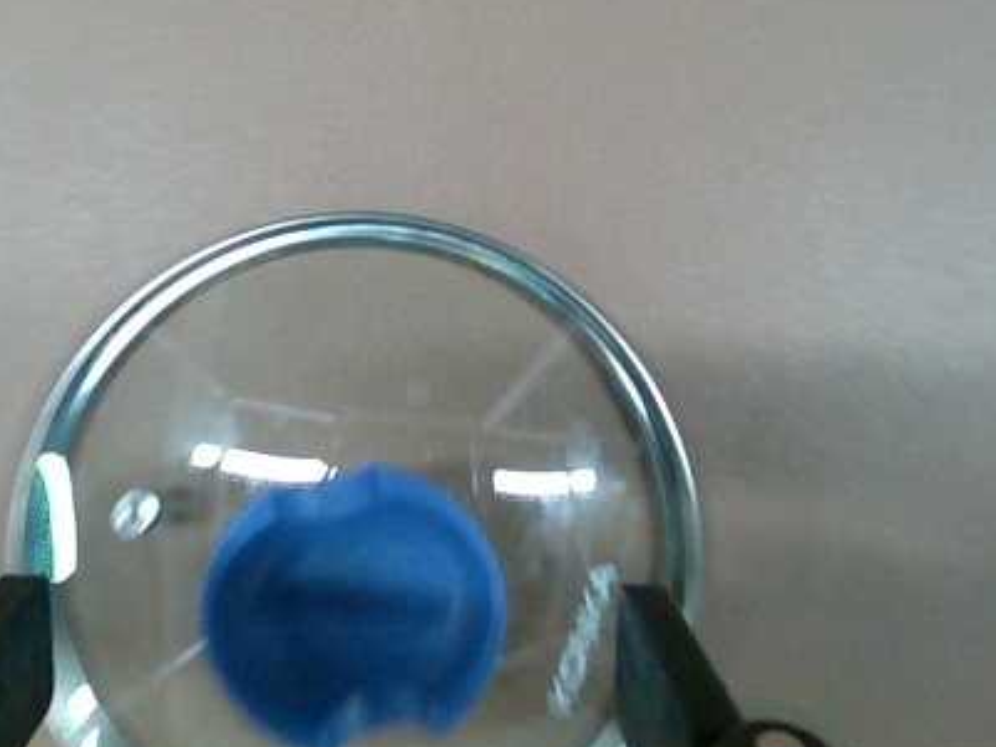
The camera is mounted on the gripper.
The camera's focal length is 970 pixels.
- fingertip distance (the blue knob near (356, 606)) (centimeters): 2.8
